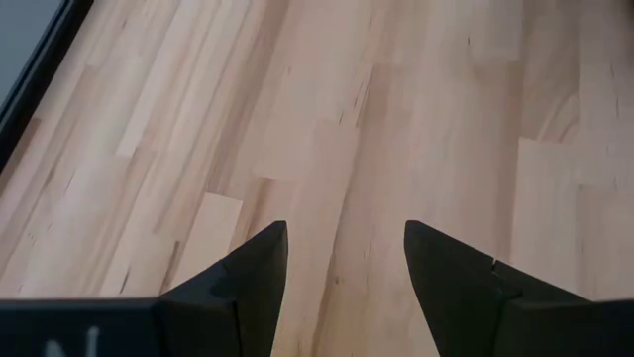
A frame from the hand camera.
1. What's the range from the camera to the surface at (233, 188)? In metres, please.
0.310 m.
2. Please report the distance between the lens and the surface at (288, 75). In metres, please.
0.341 m.
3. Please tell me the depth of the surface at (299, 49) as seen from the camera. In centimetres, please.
35.0 cm.
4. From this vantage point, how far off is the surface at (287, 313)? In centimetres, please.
26.7 cm.
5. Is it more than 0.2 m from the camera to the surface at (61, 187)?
Yes.
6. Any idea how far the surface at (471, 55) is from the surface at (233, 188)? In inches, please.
10.6 in.
